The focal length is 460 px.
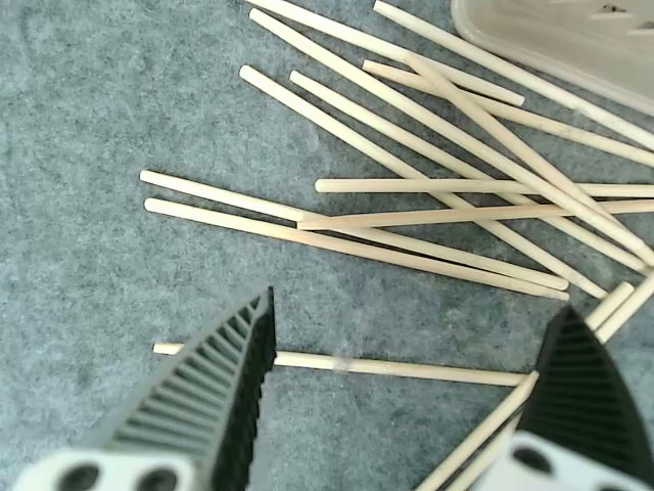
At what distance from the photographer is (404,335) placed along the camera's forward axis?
0.640 ft

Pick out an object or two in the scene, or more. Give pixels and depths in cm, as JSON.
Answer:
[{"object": "single chopstick", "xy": [409, 366], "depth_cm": 19.7}]

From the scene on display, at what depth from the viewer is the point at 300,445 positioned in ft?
0.66

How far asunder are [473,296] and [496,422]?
5.7cm

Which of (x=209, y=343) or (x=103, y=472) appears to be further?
(x=209, y=343)

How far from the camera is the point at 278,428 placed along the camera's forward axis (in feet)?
0.65

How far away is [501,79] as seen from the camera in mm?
183

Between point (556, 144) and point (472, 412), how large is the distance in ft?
0.39

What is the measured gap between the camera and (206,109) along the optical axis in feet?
0.59

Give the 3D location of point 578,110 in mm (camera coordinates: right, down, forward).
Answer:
(103, -52, 185)

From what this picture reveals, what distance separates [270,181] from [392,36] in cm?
7.3

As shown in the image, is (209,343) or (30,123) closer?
(209,343)

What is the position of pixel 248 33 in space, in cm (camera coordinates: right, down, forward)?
(-2.6, -7.9, 17.7)

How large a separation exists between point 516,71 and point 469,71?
0.058ft

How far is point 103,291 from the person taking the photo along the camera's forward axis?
0.19 meters

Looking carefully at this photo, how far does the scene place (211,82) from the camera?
0.18 m

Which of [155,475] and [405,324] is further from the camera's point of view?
[405,324]

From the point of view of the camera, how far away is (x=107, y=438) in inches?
3.13
